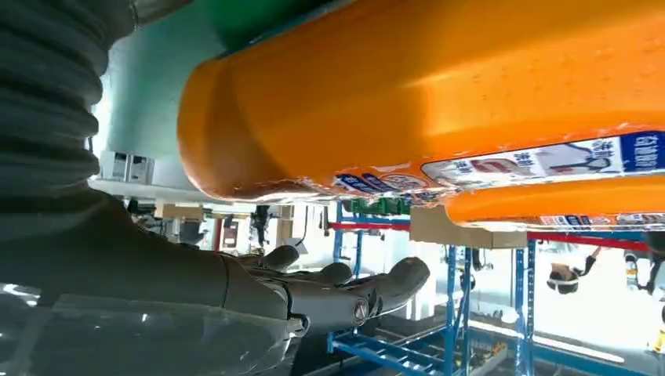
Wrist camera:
Quick one: depth of pixel <615, 204>?
Options: 33.9 centimeters | 50.3 centimeters | 22.9 centimeters | 15.5 centimeters
22.9 centimeters

Could you estimate how far pixel <591, 204> is from the camera?
Options: 23.8 centimeters | 35.7 centimeters
23.8 centimeters

distance from camera to pixel <504, 240>?
Options: 116.2 centimeters | 73.1 centimeters
73.1 centimeters

depth from camera for pixel <633, 198>
Options: 5.3 centimeters | 10.8 centimeters | 22.2 centimeters
22.2 centimeters

what is distance between pixel <504, 240> and pixel <633, 198>
Options: 30.4 centimeters | 54.7 centimeters | 16.9 centimeters
54.7 centimeters

